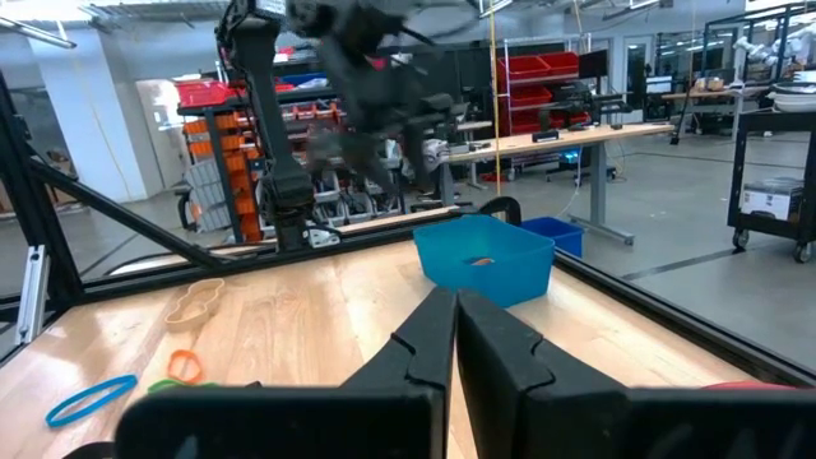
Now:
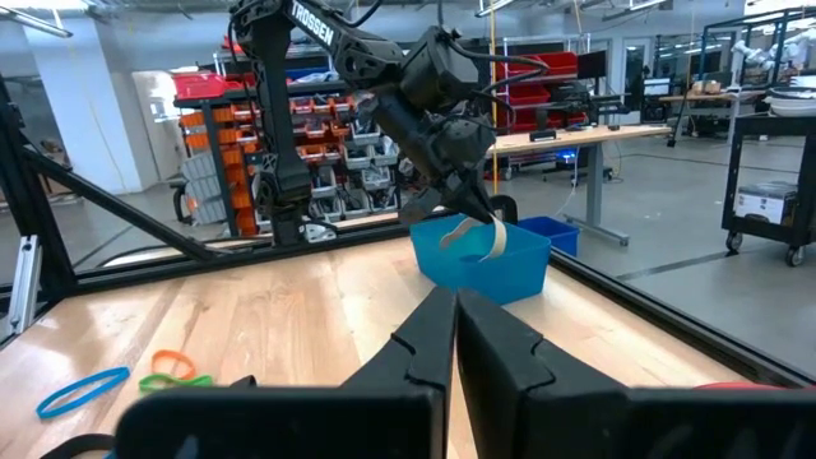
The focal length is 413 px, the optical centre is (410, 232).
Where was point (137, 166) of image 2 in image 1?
[141, 174]
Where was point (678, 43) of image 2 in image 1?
[680, 41]
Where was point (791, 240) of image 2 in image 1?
[798, 236]
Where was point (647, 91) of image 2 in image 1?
[649, 89]
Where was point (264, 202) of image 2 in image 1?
[265, 207]
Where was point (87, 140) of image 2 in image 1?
[92, 150]
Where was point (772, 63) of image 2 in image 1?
[775, 58]
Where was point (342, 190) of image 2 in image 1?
[345, 194]
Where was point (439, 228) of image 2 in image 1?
[442, 231]
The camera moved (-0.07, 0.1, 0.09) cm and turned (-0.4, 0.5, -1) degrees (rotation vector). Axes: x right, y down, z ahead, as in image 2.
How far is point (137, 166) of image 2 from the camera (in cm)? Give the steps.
Match in image 1: (141, 174)
Lens distortion: small
With the camera's turn undone = (141, 174) rotated by (0.4, -0.5, 1) degrees = (137, 166)
Parallax in x = 137 − 137 = 0 px, too small to triangulate
Estimated depth ≈ 475.6 cm
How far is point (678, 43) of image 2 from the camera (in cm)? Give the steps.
Match in image 1: (680, 41)
Lens distortion: small
With the camera's turn undone = (680, 41) rotated by (0.4, -0.5, 1) degrees = (679, 43)
Parallax in x = 679 − 678 = 1 px, too small to triangulate
Estimated depth ≈ 492.7 cm
